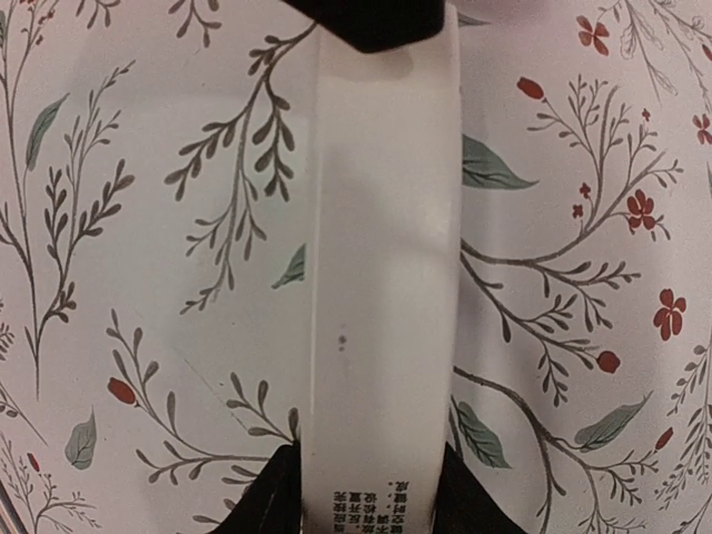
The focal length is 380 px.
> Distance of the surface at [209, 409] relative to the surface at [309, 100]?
approx. 88 millimetres
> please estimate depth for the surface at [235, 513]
approx. 60 millimetres
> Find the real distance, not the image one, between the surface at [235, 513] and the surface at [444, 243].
approx. 66 millimetres
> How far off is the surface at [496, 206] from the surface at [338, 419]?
approx. 64 millimetres
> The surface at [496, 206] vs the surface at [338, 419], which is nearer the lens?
the surface at [338, 419]
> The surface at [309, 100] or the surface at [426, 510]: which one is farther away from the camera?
the surface at [309, 100]
